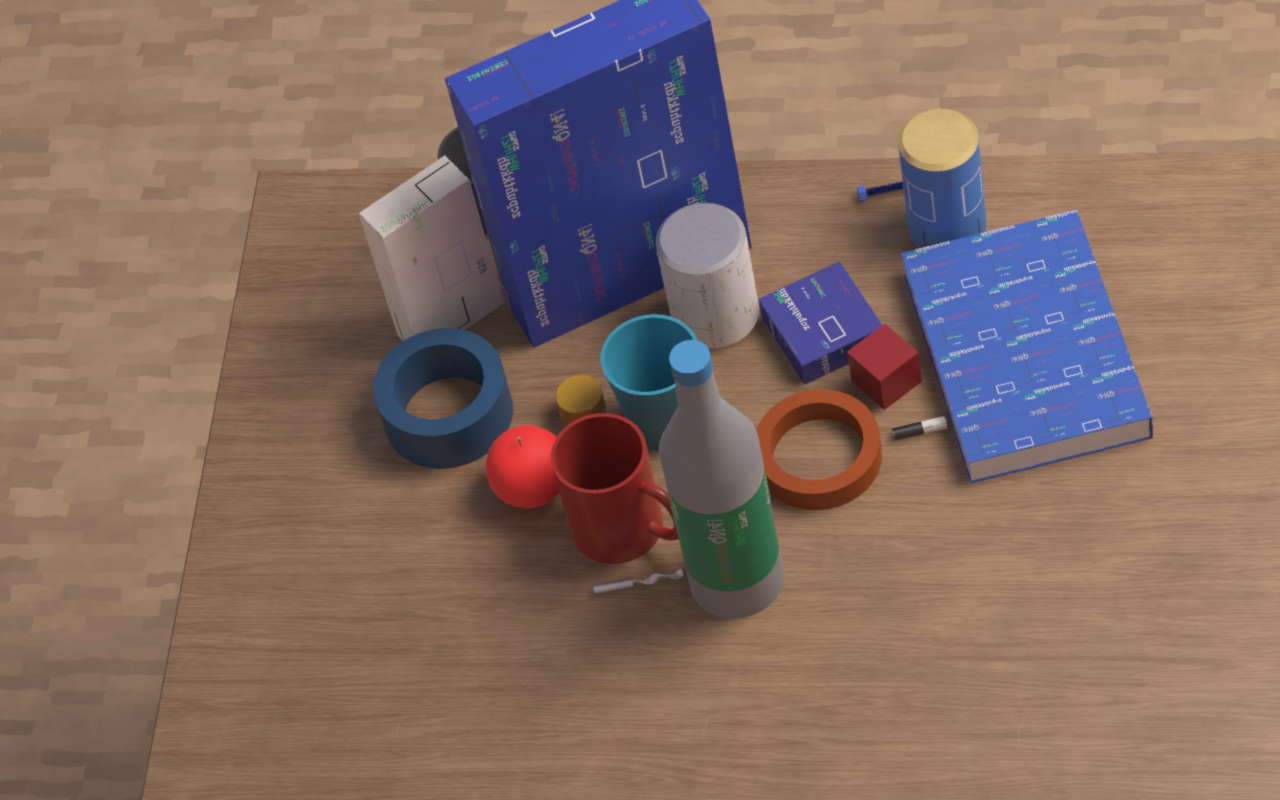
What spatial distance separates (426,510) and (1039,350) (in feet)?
1.696

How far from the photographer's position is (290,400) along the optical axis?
3.019 m

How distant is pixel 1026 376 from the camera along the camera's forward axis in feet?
9.494

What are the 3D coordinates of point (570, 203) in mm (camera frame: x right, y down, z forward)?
(-56, -159, 2899)

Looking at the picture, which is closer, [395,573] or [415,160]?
[395,573]

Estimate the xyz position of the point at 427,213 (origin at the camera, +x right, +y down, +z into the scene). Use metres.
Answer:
(-0.172, -0.151, 2.906)

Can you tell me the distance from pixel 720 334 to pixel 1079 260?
303 mm

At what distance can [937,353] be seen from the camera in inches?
114.93

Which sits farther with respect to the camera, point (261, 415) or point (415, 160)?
point (415, 160)

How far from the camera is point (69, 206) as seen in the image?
418.4cm

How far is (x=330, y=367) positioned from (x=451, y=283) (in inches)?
5.34

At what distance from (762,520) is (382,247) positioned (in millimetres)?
404

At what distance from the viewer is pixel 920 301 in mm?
2952

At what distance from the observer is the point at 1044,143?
4040mm

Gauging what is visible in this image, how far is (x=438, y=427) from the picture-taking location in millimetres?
2922

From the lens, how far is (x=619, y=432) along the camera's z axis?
2.852m

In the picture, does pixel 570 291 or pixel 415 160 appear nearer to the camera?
pixel 570 291
